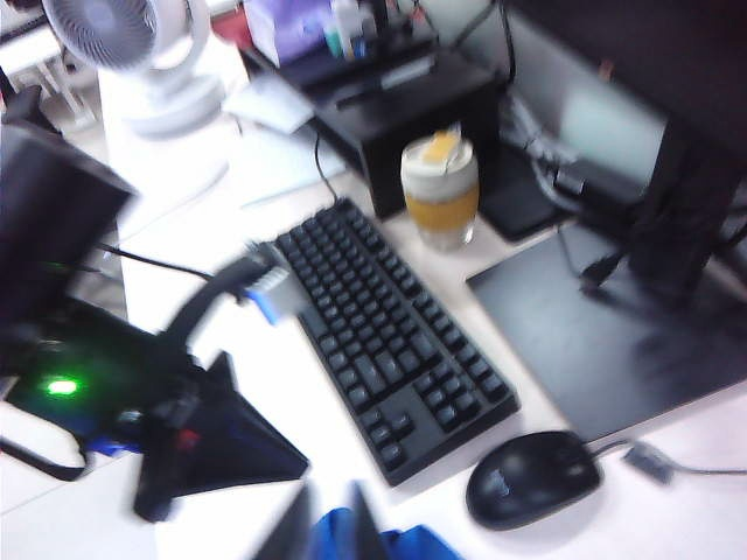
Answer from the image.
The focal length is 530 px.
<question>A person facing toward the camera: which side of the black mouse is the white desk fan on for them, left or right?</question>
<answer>right</answer>
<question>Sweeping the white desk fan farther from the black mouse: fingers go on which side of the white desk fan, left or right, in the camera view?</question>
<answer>right</answer>
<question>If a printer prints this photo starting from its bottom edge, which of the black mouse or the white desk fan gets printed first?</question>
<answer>the black mouse</answer>
